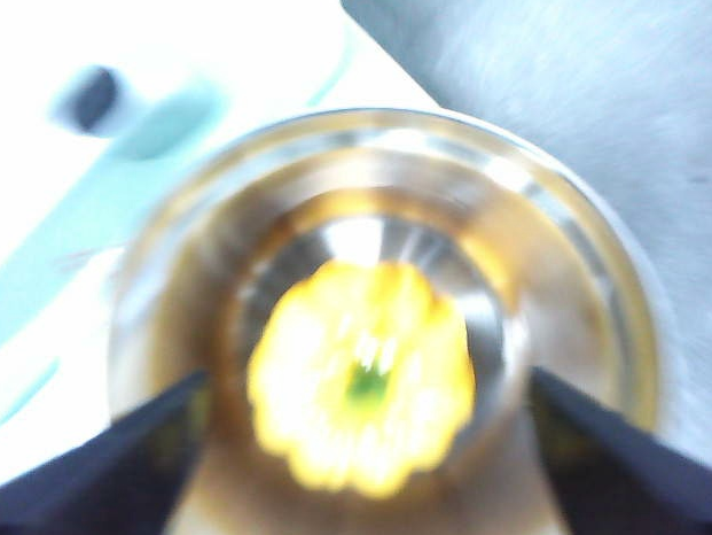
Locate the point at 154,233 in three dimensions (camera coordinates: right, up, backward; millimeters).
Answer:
(-52, 9, -134)

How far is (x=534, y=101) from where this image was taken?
272 millimetres

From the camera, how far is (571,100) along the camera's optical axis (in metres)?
0.271

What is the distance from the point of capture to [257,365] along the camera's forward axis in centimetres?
17.7

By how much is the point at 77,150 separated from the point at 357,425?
0.118 metres

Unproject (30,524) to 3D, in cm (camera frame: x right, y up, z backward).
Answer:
(-4.2, -3.3, -6.8)

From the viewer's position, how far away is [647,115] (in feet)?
0.888

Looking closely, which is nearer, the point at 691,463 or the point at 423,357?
the point at 691,463

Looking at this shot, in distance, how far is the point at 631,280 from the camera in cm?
12.8

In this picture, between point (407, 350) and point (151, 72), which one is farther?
point (407, 350)

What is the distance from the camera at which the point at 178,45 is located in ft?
0.573

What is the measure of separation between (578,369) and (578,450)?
61mm

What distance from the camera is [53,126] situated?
14.5 centimetres

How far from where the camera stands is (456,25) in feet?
0.887

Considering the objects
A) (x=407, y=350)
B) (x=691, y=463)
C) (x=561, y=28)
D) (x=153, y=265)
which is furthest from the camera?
(x=561, y=28)

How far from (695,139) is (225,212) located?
0.839ft

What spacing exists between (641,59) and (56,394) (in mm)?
324
